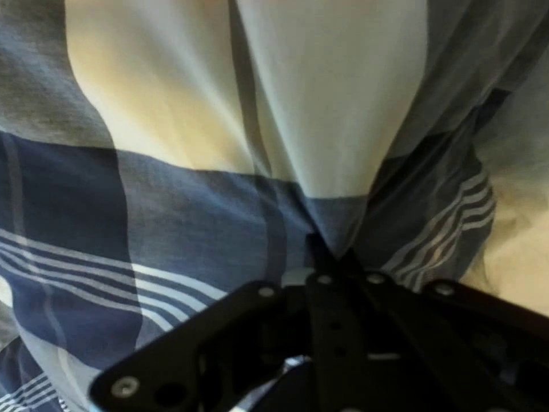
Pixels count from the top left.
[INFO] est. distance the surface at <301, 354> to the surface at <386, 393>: 4.3 cm
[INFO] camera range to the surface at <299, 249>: 16.8 cm
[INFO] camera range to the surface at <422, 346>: 9.2 cm
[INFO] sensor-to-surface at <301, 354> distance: 12.5 cm
